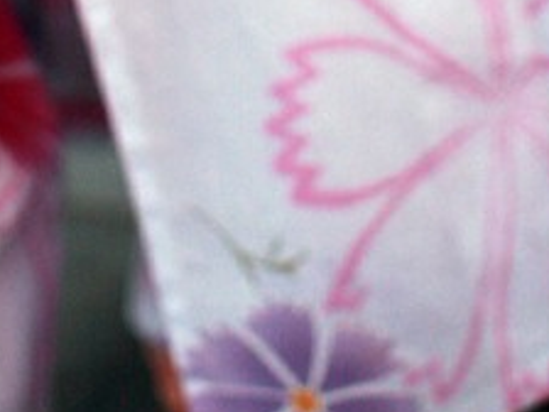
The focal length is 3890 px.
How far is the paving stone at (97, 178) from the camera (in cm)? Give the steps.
Edge pixels: (95, 137), (95, 220)
Physical span ≈ 3.9 cm
Apparent span = 220 − 137 = 83 px
Distance from the camera = focal length × physical span ÷ apparent span = 3890 × 3.9 ÷ 83 = 182.8 cm
